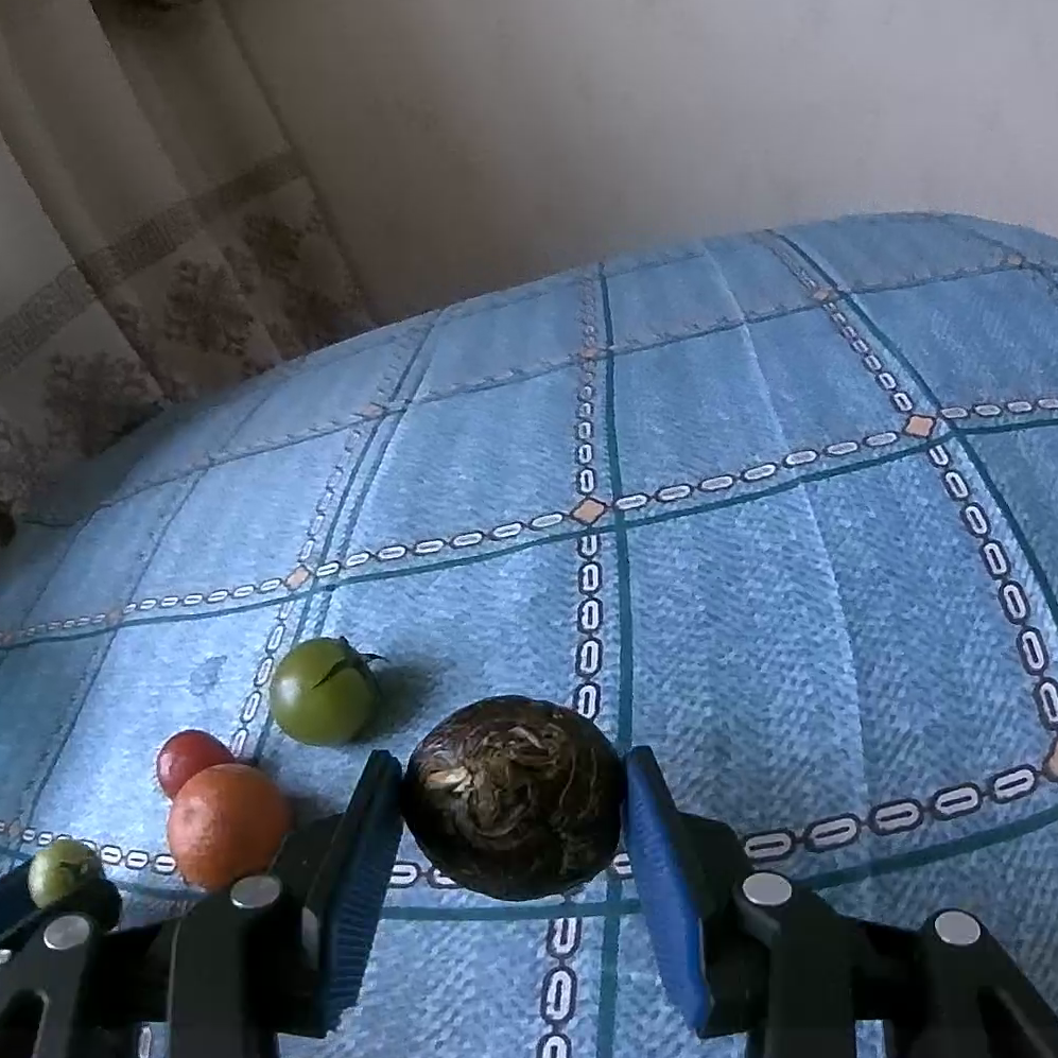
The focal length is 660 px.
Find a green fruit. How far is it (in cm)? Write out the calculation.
Pixel: (325, 692)
Edge pixels: (321, 745), (327, 638)
Size in pixels = √((327 - 321)² + (745 - 638)²) = 107 px
Actual size ≈ 3.3 cm
Depth = focal length × actual size / size in pixels = 660 × 3.3 / 107 = 20.4 cm
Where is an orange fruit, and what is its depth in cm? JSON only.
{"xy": [230, 820], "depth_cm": 15.9}
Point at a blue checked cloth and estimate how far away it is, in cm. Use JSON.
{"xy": [950, 586], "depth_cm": 15.4}
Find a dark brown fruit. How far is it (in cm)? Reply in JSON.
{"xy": [514, 787], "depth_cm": 10.6}
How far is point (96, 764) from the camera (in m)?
0.230
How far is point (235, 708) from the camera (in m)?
0.230
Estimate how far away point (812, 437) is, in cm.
21.3
